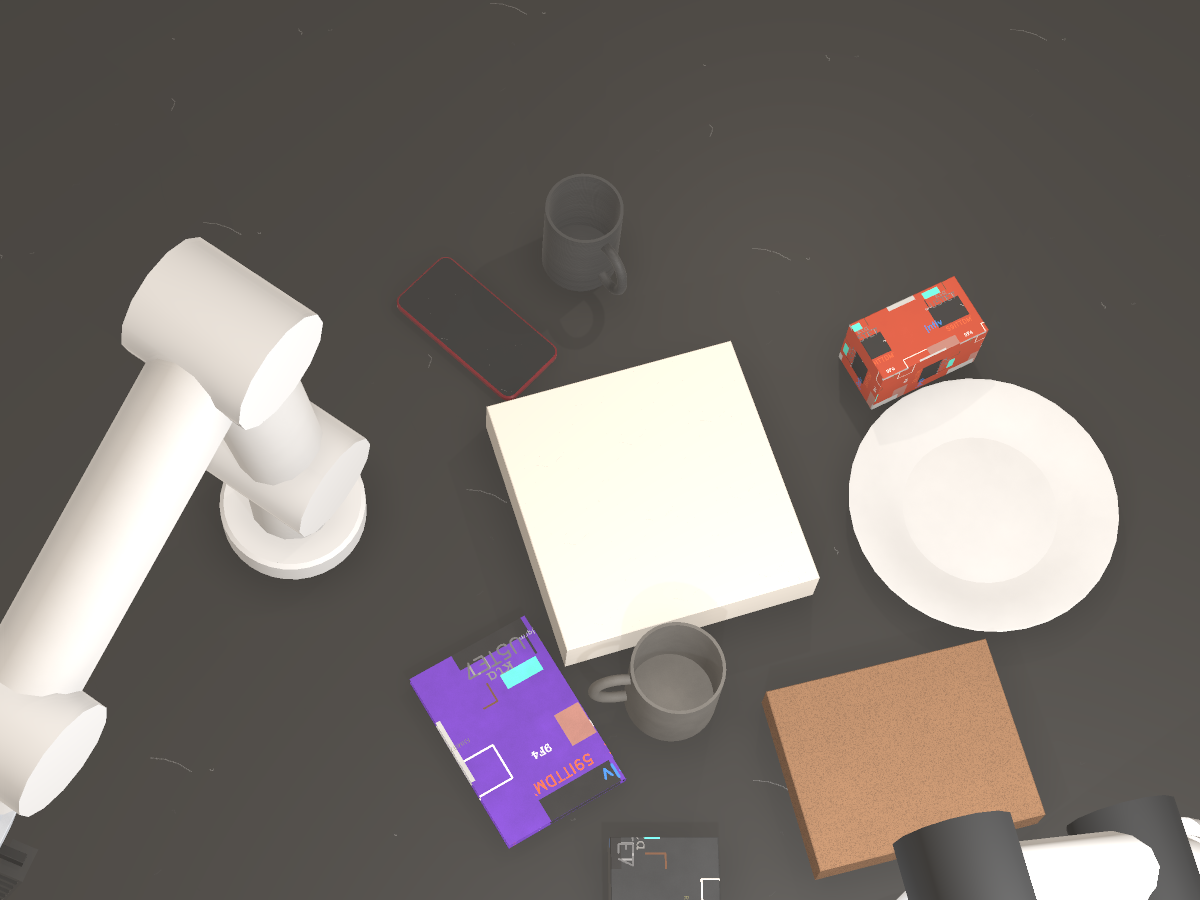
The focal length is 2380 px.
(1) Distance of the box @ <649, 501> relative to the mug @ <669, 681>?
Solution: I get 0.17 m.
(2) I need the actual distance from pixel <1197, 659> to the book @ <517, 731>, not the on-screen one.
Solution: I get 0.65 m.
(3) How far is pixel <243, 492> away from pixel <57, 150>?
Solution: ~0.51 m
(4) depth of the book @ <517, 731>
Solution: Its depth is about 2.20 m.
